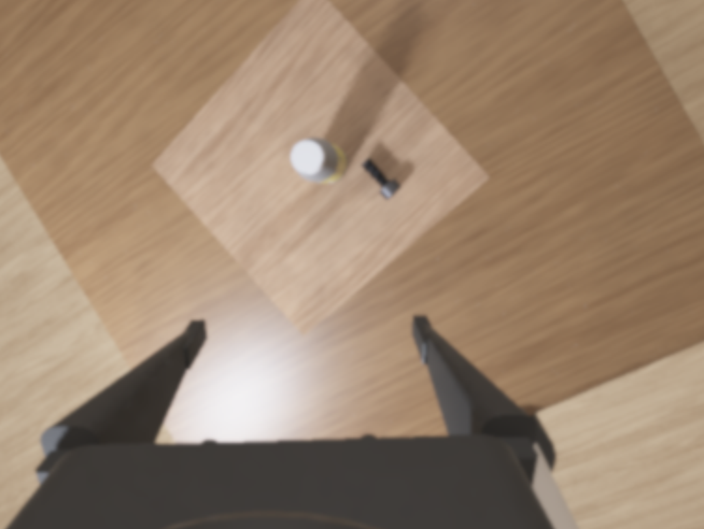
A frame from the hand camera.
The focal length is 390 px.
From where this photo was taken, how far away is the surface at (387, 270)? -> 48.3 centimetres from the camera.
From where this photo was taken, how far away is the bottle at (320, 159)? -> 35.6 centimetres from the camera.
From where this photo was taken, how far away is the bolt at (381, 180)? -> 44.6 centimetres from the camera.
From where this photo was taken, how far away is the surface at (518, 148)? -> 43.4 centimetres from the camera.
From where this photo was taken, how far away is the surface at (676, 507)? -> 120.0 centimetres from the camera.
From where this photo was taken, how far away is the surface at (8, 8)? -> 48.7 centimetres from the camera.
